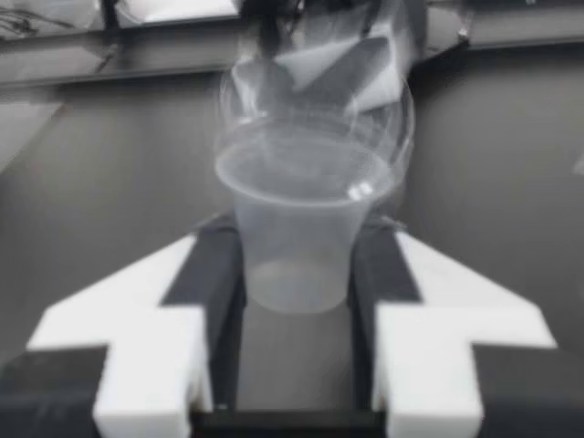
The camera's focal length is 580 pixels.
**Question:** How much distance separates the camera from pixel x=269, y=322? Use a full sentence.
**Answer:** Measured from the camera, pixel x=269, y=322 is 25.7 cm away.

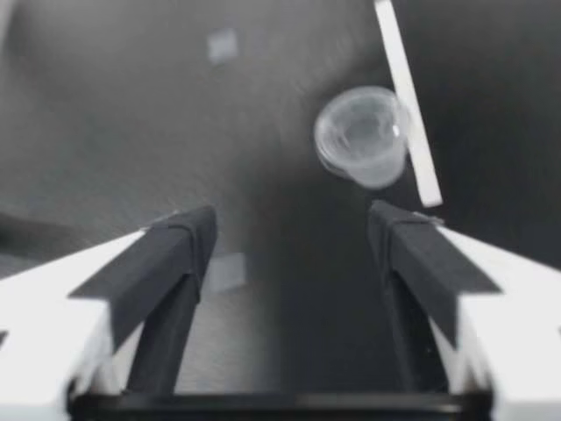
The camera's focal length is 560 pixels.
**Question:** How much distance separates the camera from pixel x=515, y=113? Use a full sentence.
**Answer:** Measured from the camera, pixel x=515, y=113 is 25.8 cm away.

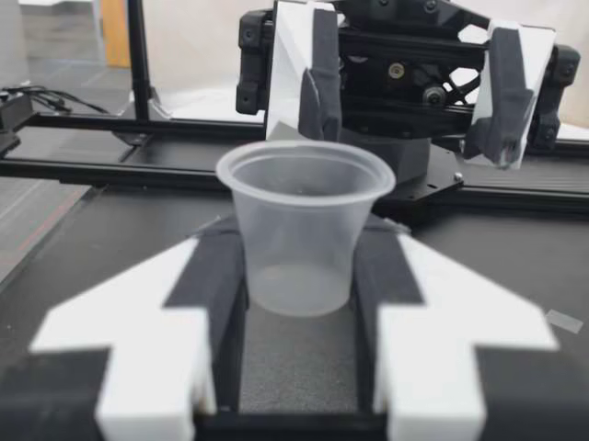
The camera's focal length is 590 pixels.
**Question:** How much distance separates the camera from pixel x=570, y=154? Use a full sentence.
**Answer:** Measured from the camera, pixel x=570, y=154 is 76.0 cm away.

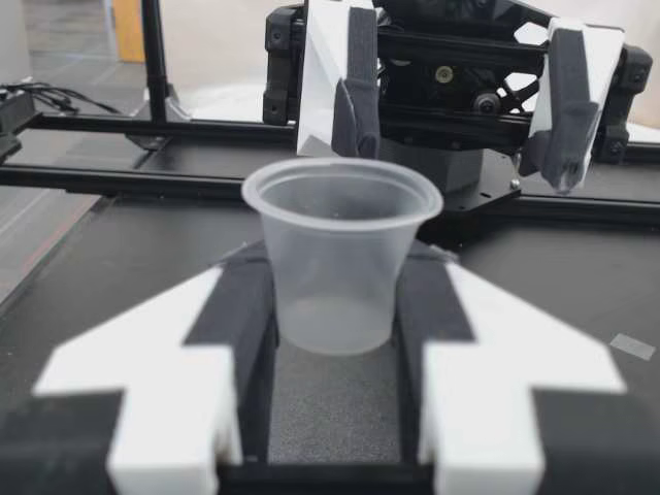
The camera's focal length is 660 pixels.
**Question:** How much distance separates the camera from pixel x=631, y=218? Use a full sentence.
**Answer:** Measured from the camera, pixel x=631, y=218 is 62.3 cm away.

